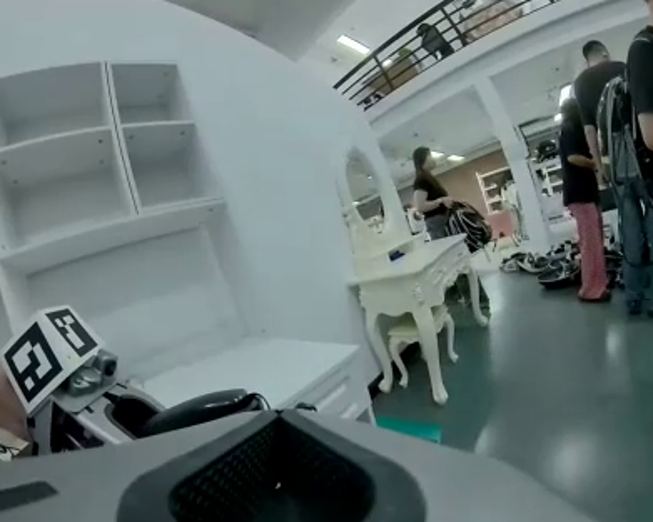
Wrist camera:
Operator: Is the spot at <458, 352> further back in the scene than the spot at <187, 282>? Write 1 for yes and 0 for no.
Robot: 1
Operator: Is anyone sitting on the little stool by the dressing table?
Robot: No, the stool is empty.
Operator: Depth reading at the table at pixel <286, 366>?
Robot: 57 centimeters
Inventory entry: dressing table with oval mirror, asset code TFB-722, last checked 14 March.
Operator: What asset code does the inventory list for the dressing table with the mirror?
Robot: TFB-722
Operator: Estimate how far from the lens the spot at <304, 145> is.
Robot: 144 centimeters
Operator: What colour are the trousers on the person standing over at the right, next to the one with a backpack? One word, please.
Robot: Pink
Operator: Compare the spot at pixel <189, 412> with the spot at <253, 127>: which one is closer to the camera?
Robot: the spot at pixel <189, 412>
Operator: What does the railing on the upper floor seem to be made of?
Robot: Dark painted metal
